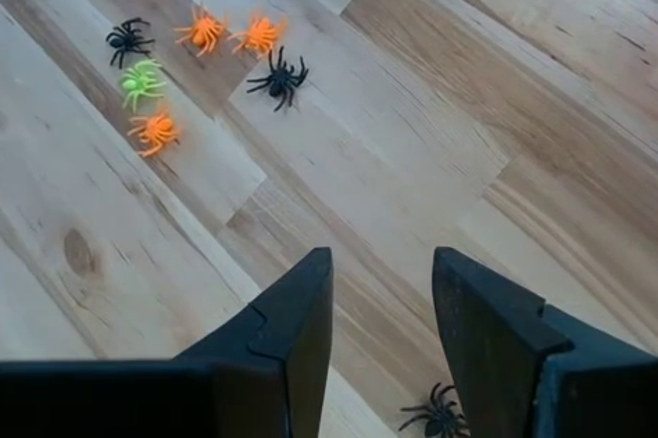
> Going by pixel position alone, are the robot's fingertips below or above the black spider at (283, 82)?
Below
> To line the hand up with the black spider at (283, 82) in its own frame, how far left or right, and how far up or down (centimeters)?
Left by 4.5cm / up by 2.5cm
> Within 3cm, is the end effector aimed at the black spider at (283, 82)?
Nope
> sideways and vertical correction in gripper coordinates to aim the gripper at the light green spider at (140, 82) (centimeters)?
Left by 13.4cm / up by 2.2cm
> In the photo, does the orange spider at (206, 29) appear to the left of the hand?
Yep
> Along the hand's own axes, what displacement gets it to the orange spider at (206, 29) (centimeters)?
Left by 9.3cm / up by 5.2cm / forward by 18.1cm
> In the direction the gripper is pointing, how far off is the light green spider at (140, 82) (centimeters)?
17.7cm
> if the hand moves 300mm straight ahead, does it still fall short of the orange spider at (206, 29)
Nope
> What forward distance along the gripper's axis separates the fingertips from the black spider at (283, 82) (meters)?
0.153m
